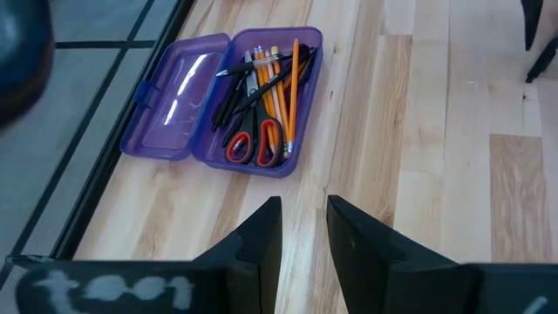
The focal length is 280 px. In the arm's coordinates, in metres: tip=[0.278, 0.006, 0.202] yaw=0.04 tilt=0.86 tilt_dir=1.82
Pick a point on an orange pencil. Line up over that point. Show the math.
Orange pencil: at (295, 44)
Spot straight below the gripper: (338, 271)
Gap right in the picture: about -0.028 m
Gap up in the picture: about 0.288 m
Picture right, in the arm's axes = (cos(yaw), sin(yaw)) = (cos(0.04), sin(0.04)) = (0.999, 0.040)
Picture up, in the arm's axes = (-sin(yaw), cos(yaw)) = (-0.040, 0.999)
Move = gap right * picture right + gap up * picture up = -0.028 * (0.999, 0.040) + 0.288 * (-0.040, 0.999) = (-0.039, 0.287) m
Target = tip + move = (0.278, 0.006) + (-0.039, 0.287) = (0.239, 0.293) m
Length of the move = sqrt((-0.039)^2 + 0.287^2) = 0.290 m
Lined up already (within 0.02 m)? 0.290 >= 0.02, so no
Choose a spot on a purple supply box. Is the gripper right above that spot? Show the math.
Purple supply box: at (167, 133)
Spot straight below the gripper: (338, 271)
Gap right in the picture: about -0.233 m
Gap up in the picture: about 0.197 m
Picture right, in the arm's axes = (cos(yaw), sin(yaw)) = (cos(0.04), sin(0.04)) = (0.999, 0.040)
Picture up, in the arm's axes = (-sin(yaw), cos(yaw)) = (-0.040, 0.999)
Move = gap right * picture right + gap up * picture up = -0.233 * (0.999, 0.040) + 0.197 * (-0.040, 0.999) = (-0.241, 0.187) m
Target = tip + move = (0.278, 0.006) + (-0.241, 0.187) = (0.037, 0.193) m
Length of the move = sqrt((-0.241)^2 + 0.187^2) = 0.305 m
Lined up (within 0.02 m)? 0.305 >= 0.02, so no
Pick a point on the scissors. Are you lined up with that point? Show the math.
Scissors: at (248, 140)
Spot straight below the gripper: (338, 271)
Gap right in the picture: about -0.094 m
Gap up in the picture: about 0.151 m
Picture right, in the arm's axes = (cos(yaw), sin(yaw)) = (cos(0.04), sin(0.04)) = (0.999, 0.040)
Picture up, in the arm's axes = (-sin(yaw), cos(yaw)) = (-0.040, 0.999)
Move = gap right * picture right + gap up * picture up = -0.094 * (0.999, 0.040) + 0.151 * (-0.040, 0.999) = (-0.100, 0.147) m
Target = tip + move = (0.278, 0.006) + (-0.100, 0.147) = (0.178, 0.153) m
Length of the move = sqrt((-0.100)^2 + 0.147^2) = 0.178 m
Lined up (within 0.02 m)? 0.178 >= 0.02, so no
